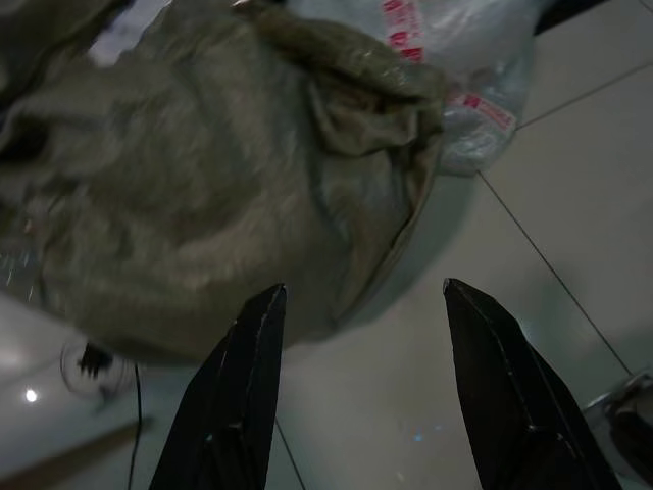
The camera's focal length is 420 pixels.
| distance camera to the surface at (271, 248) | 0.433 m |
| 3D dist the surface at (449, 246) to the surface at (482, 192) | 0.138 m |
| the surface at (323, 140) distance from viewpoint | 0.490 m |
| the surface at (35, 374) compared to the surface at (404, 217), nearer | The surface at (404, 217) |
| the surface at (323, 125) depth (from camera) | 0.486 m |
| distance from the surface at (271, 248) to the surface at (404, 217) | 0.184 m |
| the surface at (482, 192) depth (from camera) | 0.863 m |
